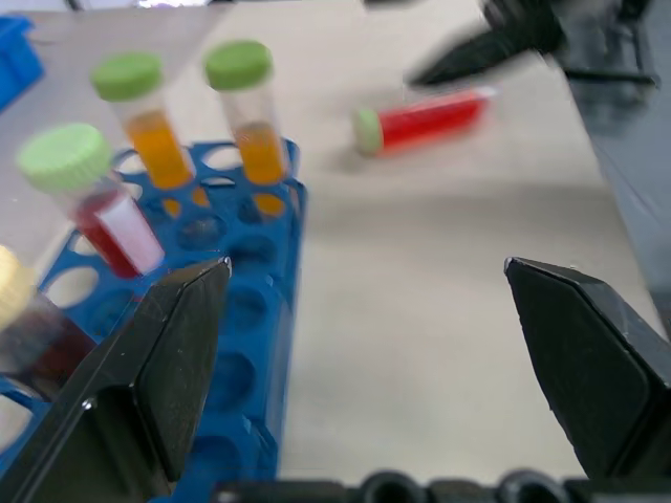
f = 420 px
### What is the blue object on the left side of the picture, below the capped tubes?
It is a blue tube rack with round holes.

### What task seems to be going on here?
Placing tubes in a rack

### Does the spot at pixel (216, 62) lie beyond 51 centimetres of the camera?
no

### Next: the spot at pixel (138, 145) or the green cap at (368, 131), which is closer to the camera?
the spot at pixel (138, 145)

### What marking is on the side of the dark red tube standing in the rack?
A plain whitish label

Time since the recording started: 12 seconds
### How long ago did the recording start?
12 seconds

